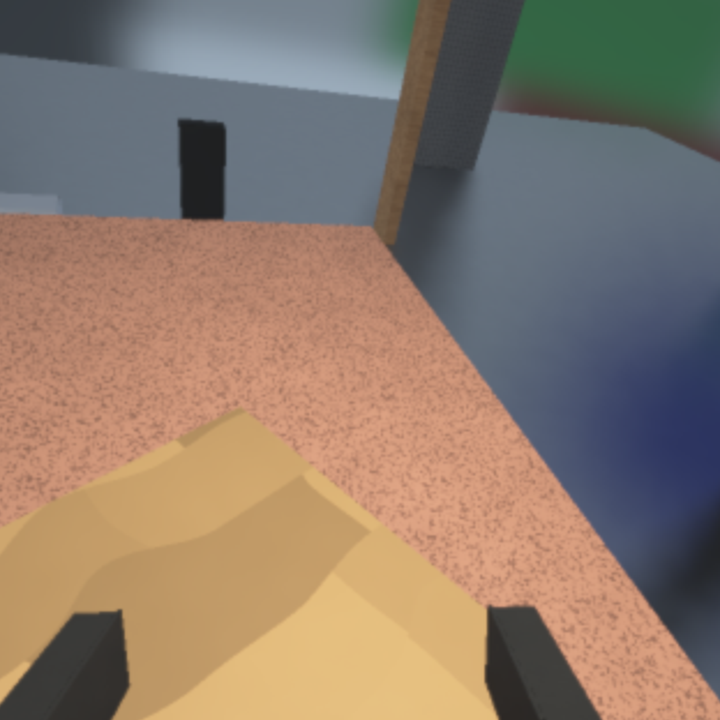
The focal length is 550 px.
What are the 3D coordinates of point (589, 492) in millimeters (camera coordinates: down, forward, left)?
(322, 1320, -546)

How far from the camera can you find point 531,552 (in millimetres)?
326

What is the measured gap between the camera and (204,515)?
0.998 ft

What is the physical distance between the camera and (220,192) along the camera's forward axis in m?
1.966

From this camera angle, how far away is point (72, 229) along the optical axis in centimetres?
54.7

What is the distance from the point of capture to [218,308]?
480 mm

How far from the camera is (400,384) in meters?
0.438

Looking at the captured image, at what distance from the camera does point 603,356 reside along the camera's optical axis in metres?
1.857

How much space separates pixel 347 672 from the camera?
24.9cm

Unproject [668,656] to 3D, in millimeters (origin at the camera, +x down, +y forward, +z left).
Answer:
(157, 287, -162)

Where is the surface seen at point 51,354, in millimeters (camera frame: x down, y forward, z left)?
(-3, 392, 223)

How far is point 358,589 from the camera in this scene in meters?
0.285
